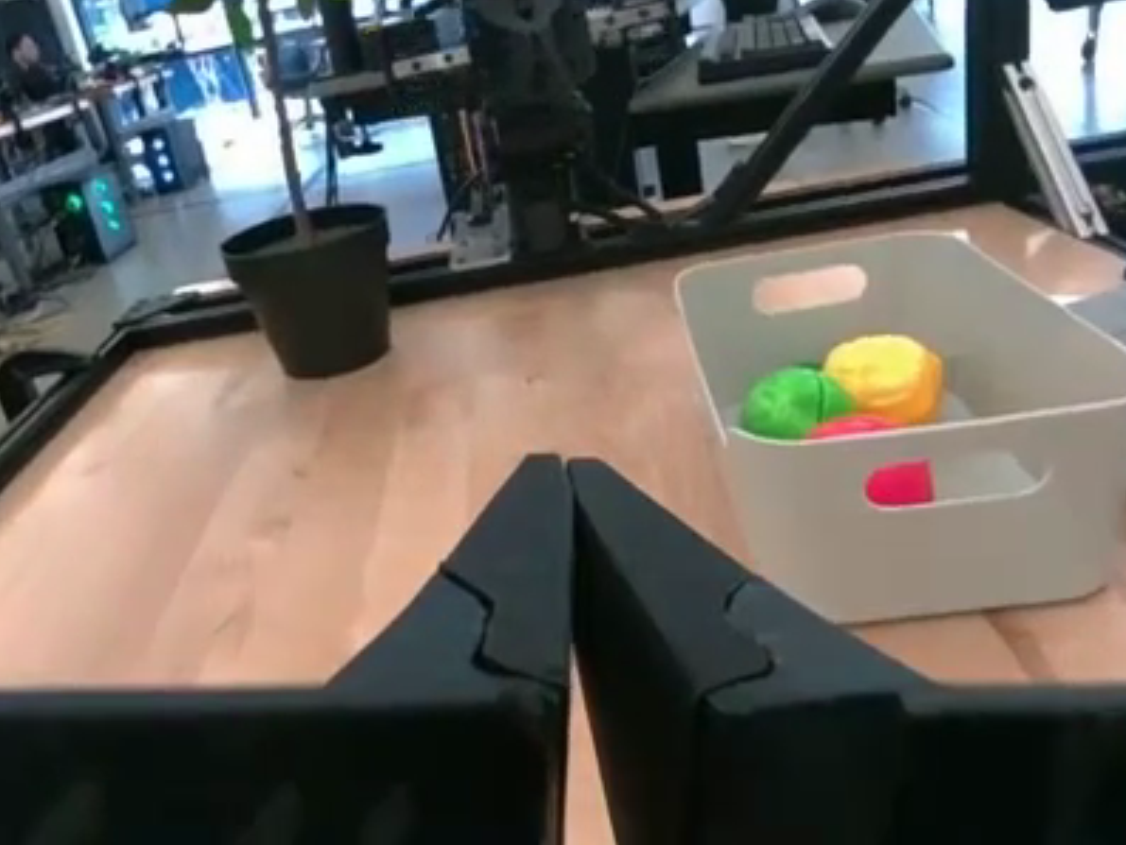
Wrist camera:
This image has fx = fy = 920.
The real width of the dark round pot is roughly 9.5 centimetres.
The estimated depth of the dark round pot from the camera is 61.4 centimetres.
